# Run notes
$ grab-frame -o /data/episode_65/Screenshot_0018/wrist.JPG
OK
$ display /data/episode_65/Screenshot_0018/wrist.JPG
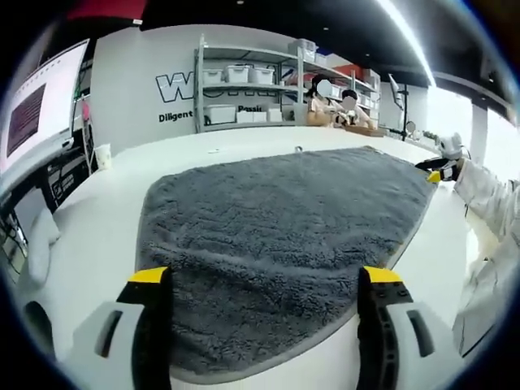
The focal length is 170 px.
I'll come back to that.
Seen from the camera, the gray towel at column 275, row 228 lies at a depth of 16 cm.
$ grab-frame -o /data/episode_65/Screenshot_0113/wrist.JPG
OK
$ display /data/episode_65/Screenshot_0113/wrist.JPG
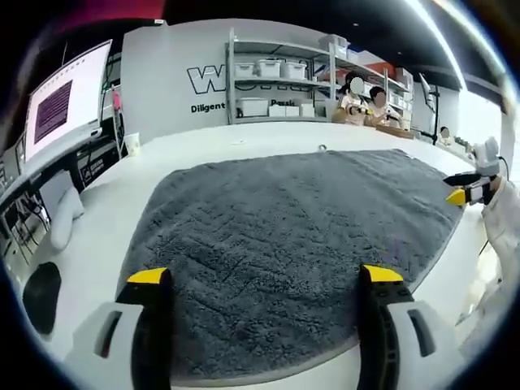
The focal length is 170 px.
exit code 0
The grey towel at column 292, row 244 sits 14 cm from the camera.
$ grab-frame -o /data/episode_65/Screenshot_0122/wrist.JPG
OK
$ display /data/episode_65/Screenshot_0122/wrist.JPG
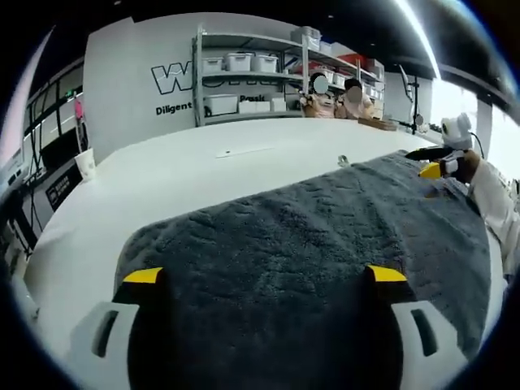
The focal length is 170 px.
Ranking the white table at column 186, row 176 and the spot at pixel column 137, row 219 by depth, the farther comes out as the white table at column 186, row 176.
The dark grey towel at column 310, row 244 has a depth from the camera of 13 cm.
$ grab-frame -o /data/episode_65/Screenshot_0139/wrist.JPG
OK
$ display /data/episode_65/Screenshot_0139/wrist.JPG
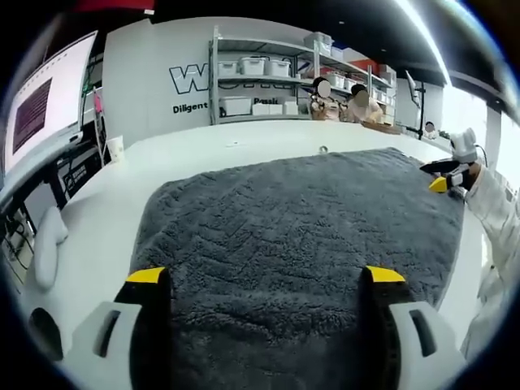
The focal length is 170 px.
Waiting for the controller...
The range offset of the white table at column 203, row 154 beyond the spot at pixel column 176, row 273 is 27 cm.
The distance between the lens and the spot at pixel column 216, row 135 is 59 cm.
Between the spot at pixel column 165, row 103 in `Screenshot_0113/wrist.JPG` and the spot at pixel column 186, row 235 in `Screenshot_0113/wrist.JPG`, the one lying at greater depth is the spot at pixel column 165, row 103 in `Screenshot_0113/wrist.JPG`.
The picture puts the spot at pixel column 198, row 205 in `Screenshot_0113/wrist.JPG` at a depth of 19 cm.
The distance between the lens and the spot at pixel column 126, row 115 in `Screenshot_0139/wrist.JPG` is 170 cm.
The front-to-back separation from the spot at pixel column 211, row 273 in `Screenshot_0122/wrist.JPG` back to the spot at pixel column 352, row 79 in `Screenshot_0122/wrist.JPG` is 133 cm.
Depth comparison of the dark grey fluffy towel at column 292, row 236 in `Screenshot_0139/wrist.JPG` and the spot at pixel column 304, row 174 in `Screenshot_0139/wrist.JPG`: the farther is the spot at pixel column 304, row 174 in `Screenshot_0139/wrist.JPG`.
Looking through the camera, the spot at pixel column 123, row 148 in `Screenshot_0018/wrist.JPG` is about 184 cm away.
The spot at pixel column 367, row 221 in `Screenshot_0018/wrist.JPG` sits 17 cm from the camera.
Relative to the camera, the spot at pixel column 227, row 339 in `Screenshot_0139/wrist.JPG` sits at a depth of 7 cm.
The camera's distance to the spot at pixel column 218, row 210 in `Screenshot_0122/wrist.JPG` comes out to 17 cm.
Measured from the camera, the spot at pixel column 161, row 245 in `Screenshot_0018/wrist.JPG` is 13 cm away.
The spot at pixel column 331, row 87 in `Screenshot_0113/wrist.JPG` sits 206 cm from the camera.
